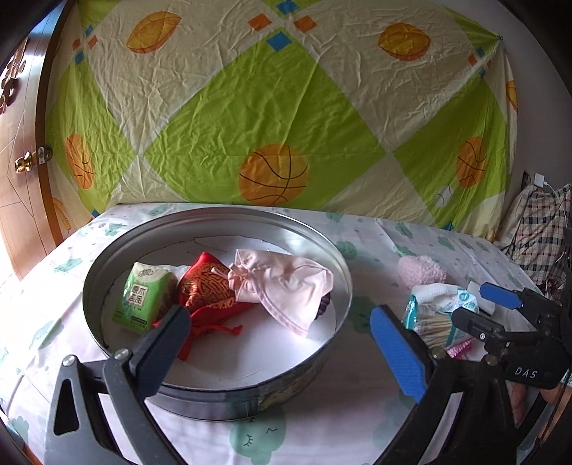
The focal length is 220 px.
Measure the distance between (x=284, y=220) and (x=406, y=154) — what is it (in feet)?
1.181

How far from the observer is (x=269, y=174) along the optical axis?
44.0 centimetres

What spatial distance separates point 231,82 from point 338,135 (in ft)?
0.795

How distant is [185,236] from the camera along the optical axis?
313 millimetres

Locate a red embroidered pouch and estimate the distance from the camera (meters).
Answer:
(207, 286), 0.195 meters

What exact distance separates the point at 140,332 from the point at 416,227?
59.1cm

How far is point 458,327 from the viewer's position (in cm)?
13.0

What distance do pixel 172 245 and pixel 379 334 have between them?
299mm

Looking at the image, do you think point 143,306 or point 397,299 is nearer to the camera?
point 143,306

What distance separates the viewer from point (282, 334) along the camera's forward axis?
20.0 cm

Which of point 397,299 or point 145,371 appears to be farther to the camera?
point 397,299

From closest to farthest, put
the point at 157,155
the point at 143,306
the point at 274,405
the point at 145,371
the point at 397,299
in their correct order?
the point at 145,371
the point at 274,405
the point at 143,306
the point at 397,299
the point at 157,155

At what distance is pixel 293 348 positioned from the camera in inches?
7.30

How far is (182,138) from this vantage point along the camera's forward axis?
1.275 ft

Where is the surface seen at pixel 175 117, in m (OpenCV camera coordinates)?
(-0.217, -0.266, 0.362)

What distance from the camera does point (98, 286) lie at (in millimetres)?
171

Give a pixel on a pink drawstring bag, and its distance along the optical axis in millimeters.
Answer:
(286, 283), 201 millimeters

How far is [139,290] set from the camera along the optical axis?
6.76 inches

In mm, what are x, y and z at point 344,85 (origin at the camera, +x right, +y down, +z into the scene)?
(127, -313, 334)

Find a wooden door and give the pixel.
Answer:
(21, 179)

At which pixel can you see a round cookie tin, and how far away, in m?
(118, 250), 0.217 m

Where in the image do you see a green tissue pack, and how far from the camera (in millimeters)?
(143,293), 171 millimeters
